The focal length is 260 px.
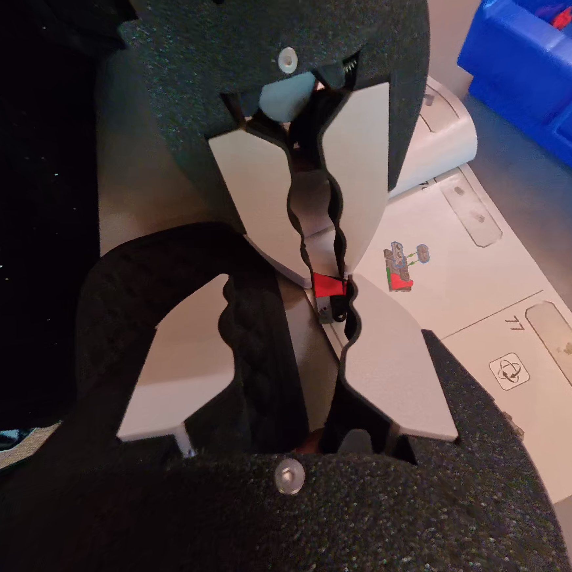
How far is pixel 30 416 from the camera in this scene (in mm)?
241

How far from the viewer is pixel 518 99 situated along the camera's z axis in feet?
0.459

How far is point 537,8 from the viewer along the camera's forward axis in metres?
0.152

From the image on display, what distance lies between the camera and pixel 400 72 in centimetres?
9.1

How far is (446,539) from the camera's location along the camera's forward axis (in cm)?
4.0

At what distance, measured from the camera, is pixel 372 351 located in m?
0.080

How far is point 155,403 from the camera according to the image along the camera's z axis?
0.220ft

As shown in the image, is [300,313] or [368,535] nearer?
[368,535]

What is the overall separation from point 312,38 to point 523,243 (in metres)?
0.158

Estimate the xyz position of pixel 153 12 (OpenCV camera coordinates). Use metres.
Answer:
(-0.035, -0.073, 0.074)

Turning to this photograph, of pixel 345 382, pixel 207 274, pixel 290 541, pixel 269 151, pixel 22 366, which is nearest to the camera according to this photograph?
pixel 290 541

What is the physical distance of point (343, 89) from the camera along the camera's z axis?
98 mm

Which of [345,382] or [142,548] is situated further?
[345,382]

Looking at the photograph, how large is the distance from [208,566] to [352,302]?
8.1 centimetres

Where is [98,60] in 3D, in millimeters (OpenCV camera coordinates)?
(-152, -183, 226)

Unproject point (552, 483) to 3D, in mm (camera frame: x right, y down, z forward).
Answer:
(136, 101, 127)

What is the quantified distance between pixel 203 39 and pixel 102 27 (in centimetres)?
18.3

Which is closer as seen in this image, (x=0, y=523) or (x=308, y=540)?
(x=308, y=540)

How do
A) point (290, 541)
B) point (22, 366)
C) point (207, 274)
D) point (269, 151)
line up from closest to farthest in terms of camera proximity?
point (290, 541), point (269, 151), point (207, 274), point (22, 366)

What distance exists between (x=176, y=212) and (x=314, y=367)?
140 millimetres

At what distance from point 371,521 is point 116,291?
6.75 inches

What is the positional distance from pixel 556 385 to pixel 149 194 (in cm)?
27.6

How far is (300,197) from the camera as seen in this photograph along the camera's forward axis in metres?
0.176
